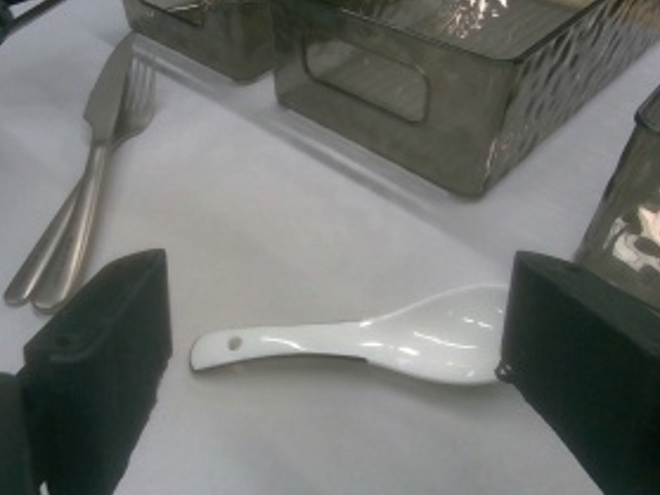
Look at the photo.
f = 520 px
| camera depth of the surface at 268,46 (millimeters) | 346 |
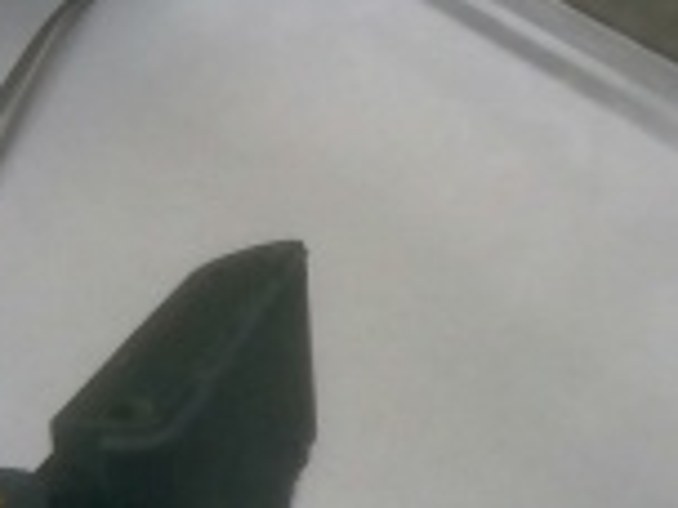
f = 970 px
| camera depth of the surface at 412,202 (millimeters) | 245 |
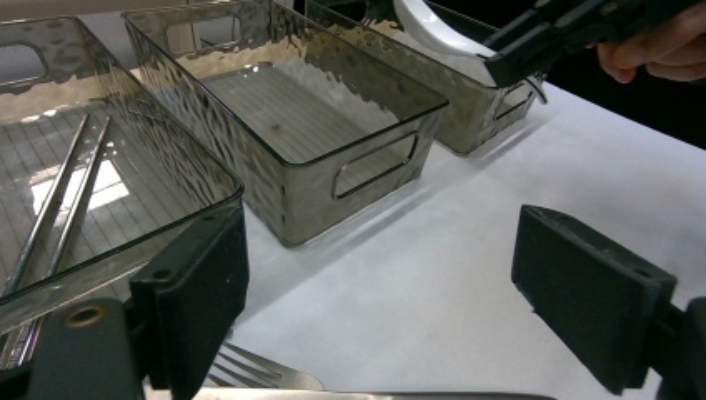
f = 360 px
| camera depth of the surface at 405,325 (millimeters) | 226 |
